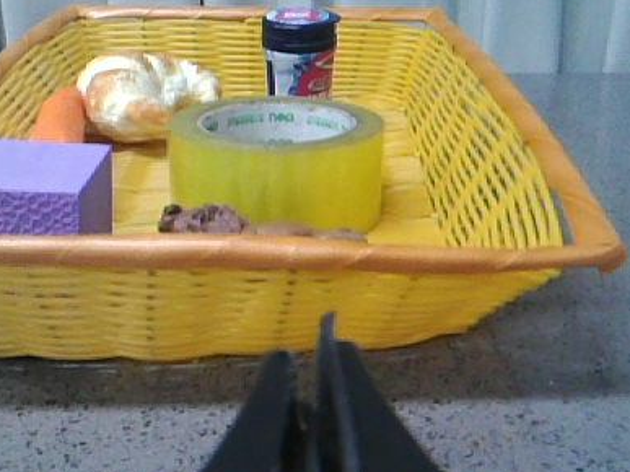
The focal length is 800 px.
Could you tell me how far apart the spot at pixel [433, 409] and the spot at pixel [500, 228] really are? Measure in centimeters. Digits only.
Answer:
8.7
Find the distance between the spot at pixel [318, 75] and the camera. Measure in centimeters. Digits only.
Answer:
50.0
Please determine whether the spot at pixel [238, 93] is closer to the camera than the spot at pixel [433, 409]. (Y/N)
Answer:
N.
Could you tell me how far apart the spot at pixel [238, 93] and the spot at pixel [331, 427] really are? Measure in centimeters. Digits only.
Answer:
52.2
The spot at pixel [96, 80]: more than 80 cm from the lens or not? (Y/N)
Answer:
N.
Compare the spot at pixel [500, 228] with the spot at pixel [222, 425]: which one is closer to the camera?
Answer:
spot at pixel [222, 425]
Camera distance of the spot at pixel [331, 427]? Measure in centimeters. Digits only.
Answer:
9.3
